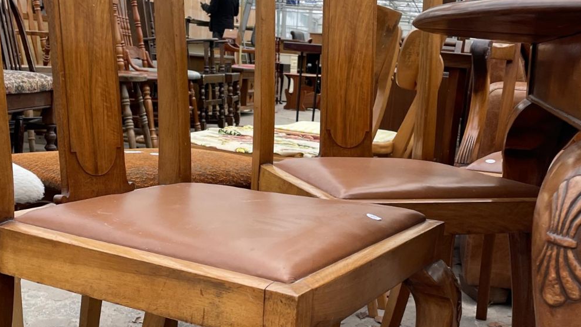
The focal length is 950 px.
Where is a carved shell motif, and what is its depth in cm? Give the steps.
Location: (567, 242)
Edges: (555, 306), (579, 175)
Span in the image = √((579 - 555)² + (306 - 175)²) = 133 px
Actual span ≈ 11.2 cm
Depth = focal length × actual span / span in the image = 950 × 11.2 / 133 = 80.0 cm
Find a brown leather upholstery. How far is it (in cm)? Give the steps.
Location: (229, 227)
Edges: (19, 217), (416, 224)
Span in the image = √((416 - 19)² + (224 - 217)²) = 397 px
Actual span ≈ 42.9 cm
Depth = focal length × actual span / span in the image = 950 × 42.9 / 397 = 102.7 cm
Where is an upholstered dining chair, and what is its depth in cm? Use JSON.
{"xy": [154, 226], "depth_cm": 100.7}
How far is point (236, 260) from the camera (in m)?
0.920
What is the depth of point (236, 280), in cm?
89.7
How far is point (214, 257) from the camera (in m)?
0.932
